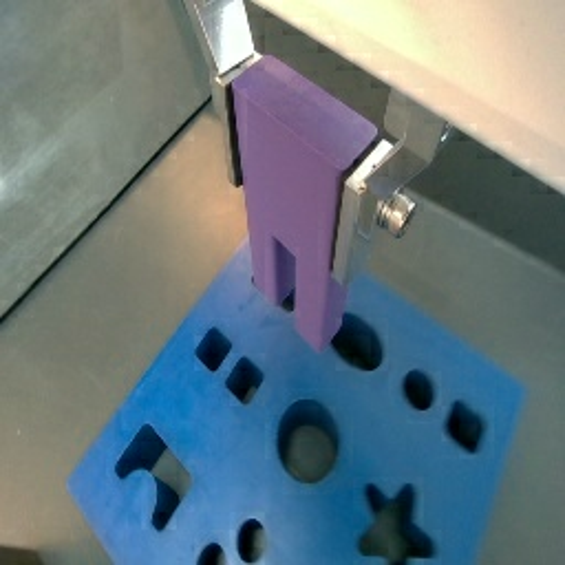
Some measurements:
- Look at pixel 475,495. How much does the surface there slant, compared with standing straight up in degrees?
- 89°
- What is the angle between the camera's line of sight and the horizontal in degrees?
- 57°
